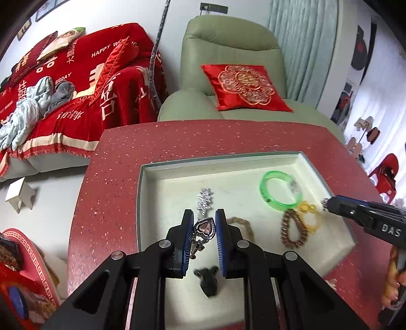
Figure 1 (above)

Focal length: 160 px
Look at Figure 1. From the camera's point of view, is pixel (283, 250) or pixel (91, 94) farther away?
Pixel (91, 94) sits farther back.

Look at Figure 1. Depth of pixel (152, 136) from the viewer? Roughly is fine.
It's 13in away.

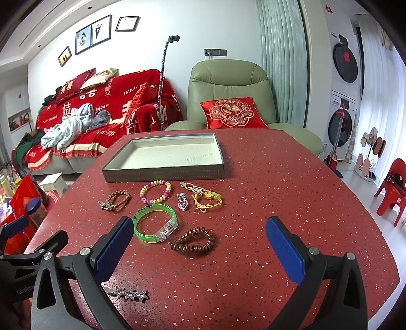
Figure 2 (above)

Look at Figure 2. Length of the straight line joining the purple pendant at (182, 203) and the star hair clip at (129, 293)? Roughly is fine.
Best guess: 7in.

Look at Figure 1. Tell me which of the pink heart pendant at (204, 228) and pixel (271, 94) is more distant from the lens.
Pixel (271, 94) is further.

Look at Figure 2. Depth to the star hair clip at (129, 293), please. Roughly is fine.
It's about 5in away.

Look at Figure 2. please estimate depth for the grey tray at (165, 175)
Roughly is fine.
13in or so.

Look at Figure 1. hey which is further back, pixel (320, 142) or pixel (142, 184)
pixel (320, 142)

